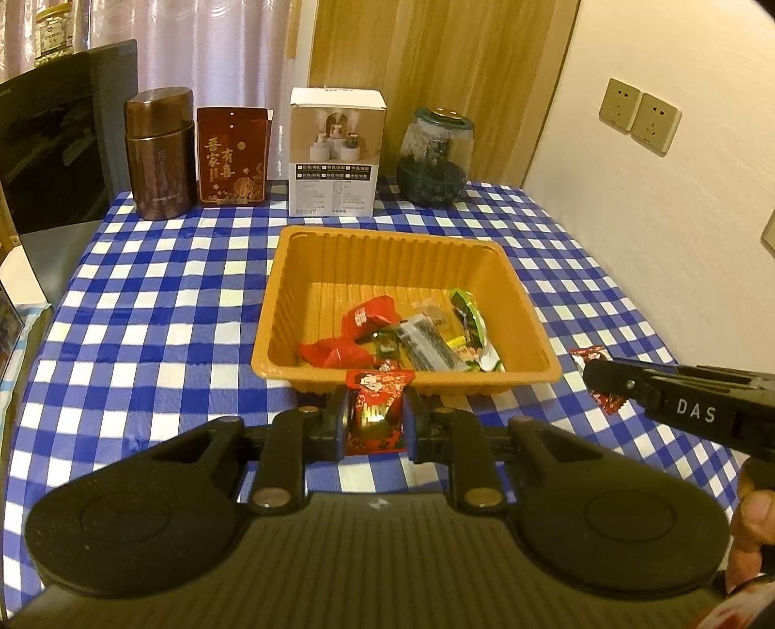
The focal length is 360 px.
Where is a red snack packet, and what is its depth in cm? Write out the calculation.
Location: (378, 313)
Endpoints: (341, 328), (395, 307)
Size in pixels = sqrt((395 - 341)^2 + (328 - 307)^2) = 58 px
Physical size ≈ 6.0 cm
Depth = focal length * physical size / size in pixels = 360 * 6.0 / 58 = 37.2 cm
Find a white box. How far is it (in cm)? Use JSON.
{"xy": [337, 125], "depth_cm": 45.0}
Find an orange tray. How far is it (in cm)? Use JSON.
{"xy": [327, 271], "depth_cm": 43.4}
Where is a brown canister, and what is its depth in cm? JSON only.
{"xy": [160, 116], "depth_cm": 38.8}
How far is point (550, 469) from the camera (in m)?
0.065
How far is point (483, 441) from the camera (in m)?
0.082
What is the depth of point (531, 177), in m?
0.748
